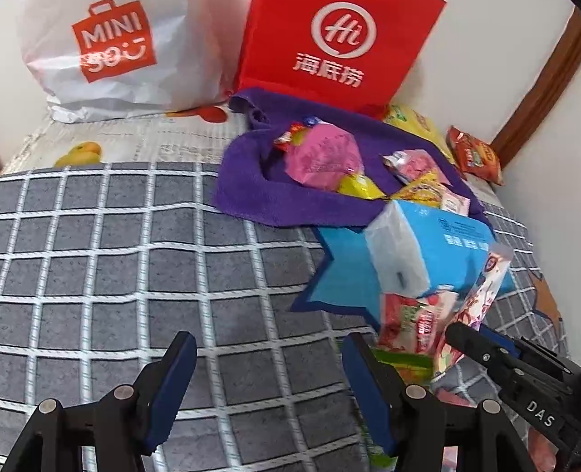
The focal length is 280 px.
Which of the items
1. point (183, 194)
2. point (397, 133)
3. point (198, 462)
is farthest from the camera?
point (397, 133)

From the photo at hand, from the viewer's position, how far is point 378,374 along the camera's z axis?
0.080 meters

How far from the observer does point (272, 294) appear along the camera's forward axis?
19.7 cm

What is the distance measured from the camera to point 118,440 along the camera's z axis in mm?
43

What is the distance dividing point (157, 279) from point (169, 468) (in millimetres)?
123

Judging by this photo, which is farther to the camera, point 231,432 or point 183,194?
point 183,194

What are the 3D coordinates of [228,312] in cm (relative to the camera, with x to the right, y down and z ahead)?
(-4.1, 5.1, 17.9)

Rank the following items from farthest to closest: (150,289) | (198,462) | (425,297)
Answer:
(425,297)
(150,289)
(198,462)

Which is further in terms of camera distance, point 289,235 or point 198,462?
point 289,235

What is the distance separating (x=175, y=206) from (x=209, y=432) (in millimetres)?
170

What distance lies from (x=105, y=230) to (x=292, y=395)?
7.12 inches

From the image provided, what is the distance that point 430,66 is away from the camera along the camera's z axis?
428 mm

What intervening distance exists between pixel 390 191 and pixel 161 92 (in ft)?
0.990

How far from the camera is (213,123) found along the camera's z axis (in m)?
0.321

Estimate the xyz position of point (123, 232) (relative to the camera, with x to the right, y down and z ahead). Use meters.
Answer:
(-0.126, -0.005, 0.186)

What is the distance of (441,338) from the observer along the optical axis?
0.566ft

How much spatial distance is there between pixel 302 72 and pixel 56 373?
1.343 ft

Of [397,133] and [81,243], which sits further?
[397,133]

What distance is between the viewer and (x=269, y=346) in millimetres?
172

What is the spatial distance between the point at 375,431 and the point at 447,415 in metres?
0.023

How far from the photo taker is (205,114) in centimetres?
32.9

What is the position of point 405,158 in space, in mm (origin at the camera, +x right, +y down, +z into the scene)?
(151, -104, 336)

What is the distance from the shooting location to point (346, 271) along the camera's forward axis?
0.759 ft
